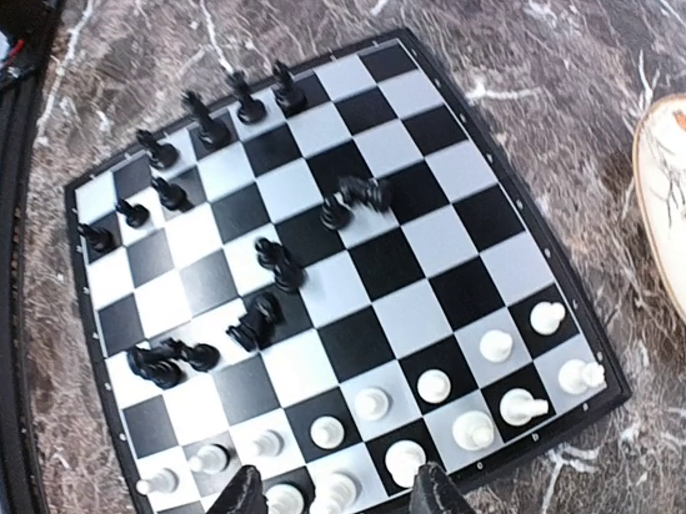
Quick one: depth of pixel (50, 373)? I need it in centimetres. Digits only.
24.4

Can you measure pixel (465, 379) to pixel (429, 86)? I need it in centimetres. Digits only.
18.0

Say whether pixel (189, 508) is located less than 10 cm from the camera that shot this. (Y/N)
N

